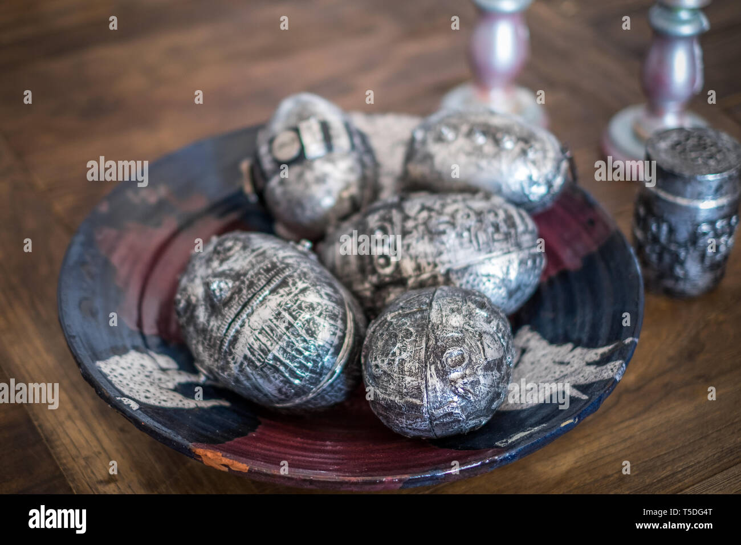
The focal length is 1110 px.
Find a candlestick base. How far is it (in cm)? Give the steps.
Pixel: (498, 101)
Edge pixels: (447, 93), (545, 110)
Size in the image = √((545 - 447)² + (110 - 93)²) = 99 px
True size ≈ 6.5 cm
Distance from the camera = focal length · true size / size in the image = 1110 · 6.5 / 99 = 72.9 cm
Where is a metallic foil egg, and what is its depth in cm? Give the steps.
Pixel: (436, 248)
Edge pixels: (318, 249), (542, 252)
Size in the image = √((542 - 318)² + (252 - 249)²) = 224 px
True size ≈ 10.7 cm
Distance from the camera = focal length · true size / size in the image = 1110 · 10.7 / 224 = 53.0 cm
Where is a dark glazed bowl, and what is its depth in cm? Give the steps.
Pixel: (347, 430)
Edge pixels: (62, 310), (622, 367)
Size in the image = √((622 - 62)² + (367 - 310)²) = 563 px
True size ≈ 26.7 cm
Distance from the camera = focal length · true size / size in the image = 1110 · 26.7 / 563 = 52.6 cm
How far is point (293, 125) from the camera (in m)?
0.582
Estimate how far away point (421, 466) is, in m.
0.466
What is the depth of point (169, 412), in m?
0.492
